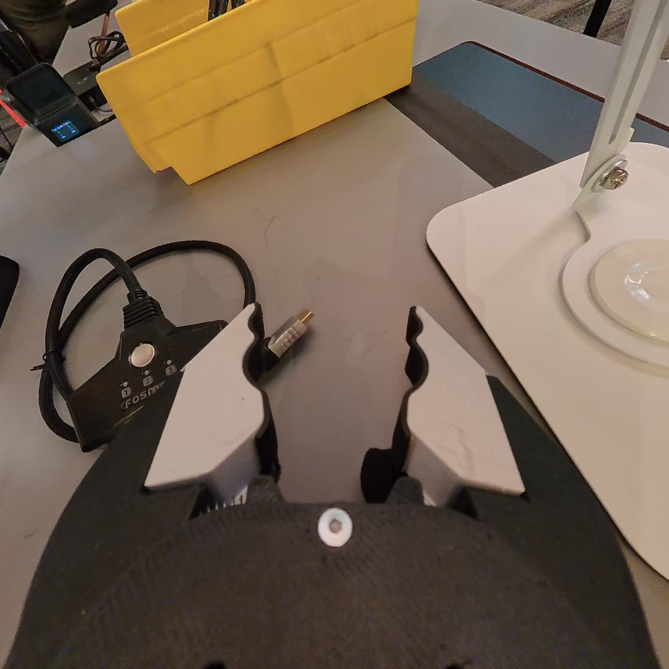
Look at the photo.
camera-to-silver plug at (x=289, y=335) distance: 17.3 cm
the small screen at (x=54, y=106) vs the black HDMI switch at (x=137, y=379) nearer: the black HDMI switch
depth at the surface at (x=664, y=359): 12.9 cm
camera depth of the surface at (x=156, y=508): 5.6 cm
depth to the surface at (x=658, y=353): 13.1 cm
